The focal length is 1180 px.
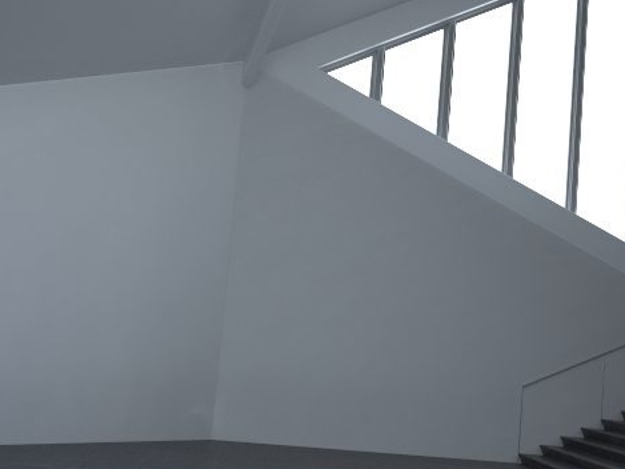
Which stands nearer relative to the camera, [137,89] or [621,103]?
[137,89]

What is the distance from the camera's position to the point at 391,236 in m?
19.6

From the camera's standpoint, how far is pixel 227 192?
18518 mm

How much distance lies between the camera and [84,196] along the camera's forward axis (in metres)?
15.5

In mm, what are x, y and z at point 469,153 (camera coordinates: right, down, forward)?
(2640, -1366, 20141)

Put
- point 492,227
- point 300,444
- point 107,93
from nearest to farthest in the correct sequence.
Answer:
1. point 107,93
2. point 300,444
3. point 492,227

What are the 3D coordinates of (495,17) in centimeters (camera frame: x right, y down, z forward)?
(323, -385, 2114)

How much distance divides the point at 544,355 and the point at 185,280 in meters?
6.52

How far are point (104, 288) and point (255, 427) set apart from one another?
13.1 ft

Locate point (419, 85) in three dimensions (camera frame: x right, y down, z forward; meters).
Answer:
(1.84, -2.58, 20.57)

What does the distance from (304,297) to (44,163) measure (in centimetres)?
566

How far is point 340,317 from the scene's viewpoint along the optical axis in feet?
62.9

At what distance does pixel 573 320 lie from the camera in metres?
20.5

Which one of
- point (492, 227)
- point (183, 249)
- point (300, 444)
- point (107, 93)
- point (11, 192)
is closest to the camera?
point (11, 192)

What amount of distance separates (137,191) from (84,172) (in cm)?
119

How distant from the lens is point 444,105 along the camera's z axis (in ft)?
67.5

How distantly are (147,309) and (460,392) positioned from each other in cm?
583

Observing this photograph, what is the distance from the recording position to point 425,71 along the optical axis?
20.6 m

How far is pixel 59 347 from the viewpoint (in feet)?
49.7

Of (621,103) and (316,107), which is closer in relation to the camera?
(316,107)

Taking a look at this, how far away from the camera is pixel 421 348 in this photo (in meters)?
19.6

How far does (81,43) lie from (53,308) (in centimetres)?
342

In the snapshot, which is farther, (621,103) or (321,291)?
(621,103)
